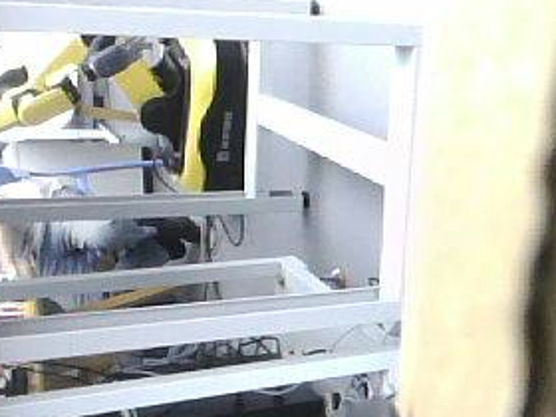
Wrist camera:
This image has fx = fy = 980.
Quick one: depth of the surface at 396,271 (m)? 2.18m from the camera.
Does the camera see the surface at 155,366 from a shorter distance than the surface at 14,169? yes
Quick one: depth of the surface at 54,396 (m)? Depth: 1.93m.
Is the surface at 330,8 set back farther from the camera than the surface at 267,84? no
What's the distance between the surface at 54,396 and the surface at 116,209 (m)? Straight line: 1.30m.
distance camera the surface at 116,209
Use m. That's 3.18m.
